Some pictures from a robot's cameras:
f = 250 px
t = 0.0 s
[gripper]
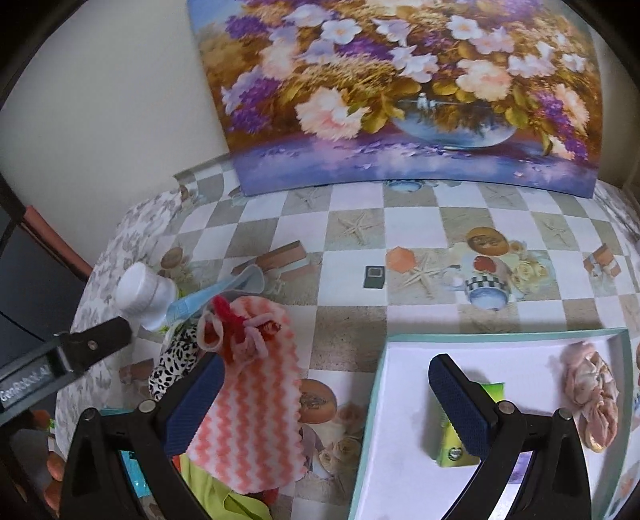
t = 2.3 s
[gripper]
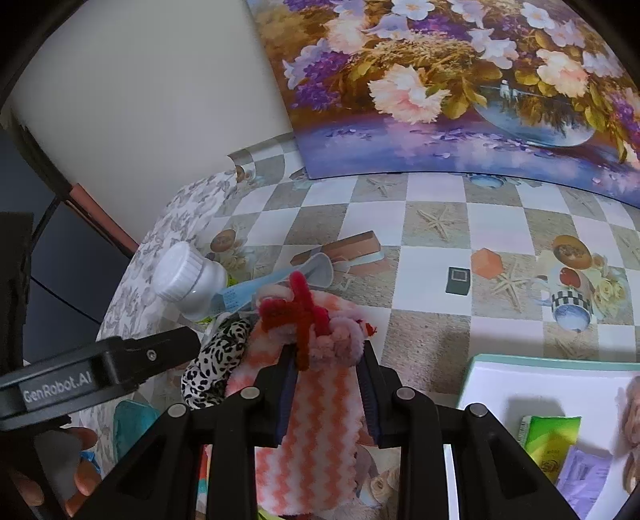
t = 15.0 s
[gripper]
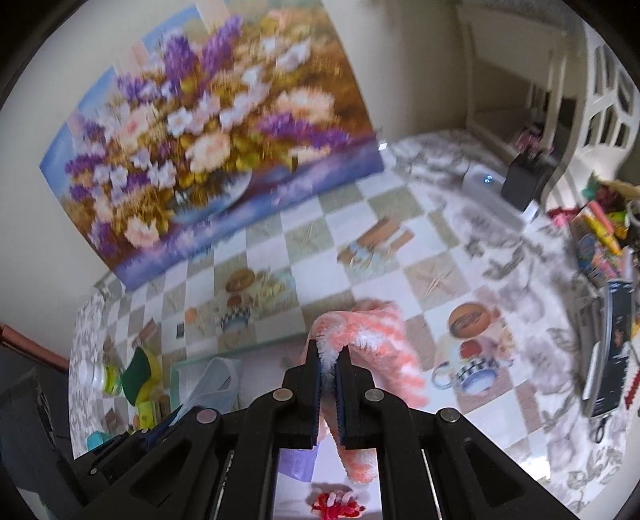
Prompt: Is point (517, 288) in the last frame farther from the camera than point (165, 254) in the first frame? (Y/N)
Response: N.

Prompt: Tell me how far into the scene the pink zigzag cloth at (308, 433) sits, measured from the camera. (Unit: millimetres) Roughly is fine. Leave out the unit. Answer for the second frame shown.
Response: 140

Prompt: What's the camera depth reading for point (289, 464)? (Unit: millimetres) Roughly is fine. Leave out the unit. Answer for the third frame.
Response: 205

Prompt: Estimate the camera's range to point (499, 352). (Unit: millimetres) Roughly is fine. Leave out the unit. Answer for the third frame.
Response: 209

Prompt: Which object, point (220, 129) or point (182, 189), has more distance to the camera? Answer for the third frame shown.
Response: point (182, 189)

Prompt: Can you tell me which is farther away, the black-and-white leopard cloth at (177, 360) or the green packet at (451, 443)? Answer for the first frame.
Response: black-and-white leopard cloth

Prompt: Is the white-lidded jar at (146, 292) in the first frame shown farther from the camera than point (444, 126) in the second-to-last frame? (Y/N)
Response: N.

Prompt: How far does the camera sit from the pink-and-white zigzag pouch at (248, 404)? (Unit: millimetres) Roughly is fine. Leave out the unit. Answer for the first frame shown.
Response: 172

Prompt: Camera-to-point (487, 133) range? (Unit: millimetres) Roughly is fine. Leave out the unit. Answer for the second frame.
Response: 189

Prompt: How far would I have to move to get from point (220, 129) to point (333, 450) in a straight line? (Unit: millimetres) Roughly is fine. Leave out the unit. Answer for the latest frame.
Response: 434

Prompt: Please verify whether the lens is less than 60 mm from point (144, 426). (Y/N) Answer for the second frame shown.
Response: N.

